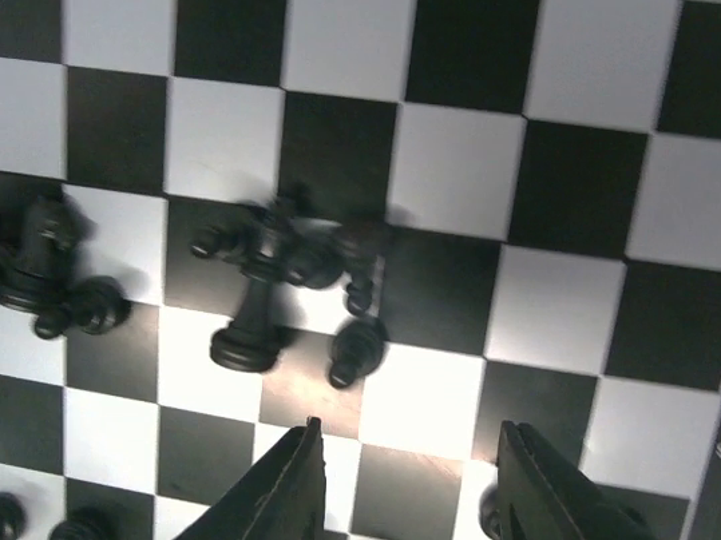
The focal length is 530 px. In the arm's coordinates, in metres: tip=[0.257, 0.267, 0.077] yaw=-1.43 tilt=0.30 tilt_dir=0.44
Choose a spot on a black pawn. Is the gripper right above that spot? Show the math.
Black pawn: pixel (357, 344)
Spot straight below the gripper: (427, 358)
Error right in the image ≈ -0.018 m
Error up in the image ≈ 0.007 m
Image right, in the arm's axes = (cos(yaw), sin(yaw)) = (cos(-1.43), sin(-1.43)) = (0.140, -0.990)
Image up, in the arm's axes = (-sin(yaw), cos(yaw)) = (0.990, 0.140)
Move = error right · image right + error up · image up = -0.018 · (0.140, -0.990) + 0.007 · (0.990, 0.140) = (0.004, 0.019) m
New position = tip + move = (0.257, 0.267) + (0.004, 0.019) = (0.261, 0.286) m
Length of the move = √(0.004² + 0.019²) = 0.019 m
Lined up (within 0.02 m)? 0.019 < 0.02, so yes
